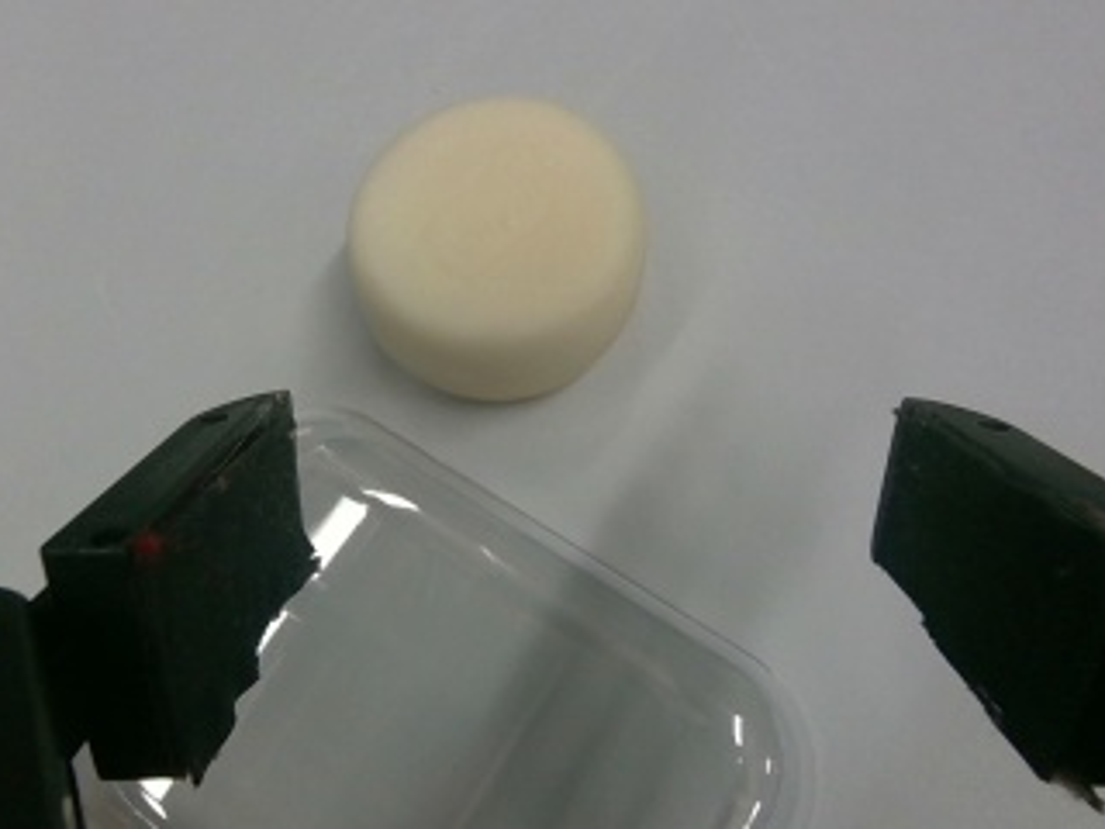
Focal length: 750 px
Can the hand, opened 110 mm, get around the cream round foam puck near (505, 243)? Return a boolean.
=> true
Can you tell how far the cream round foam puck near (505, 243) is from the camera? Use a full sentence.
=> From where the picture was taken, the cream round foam puck near (505, 243) is about 6.1 in away.
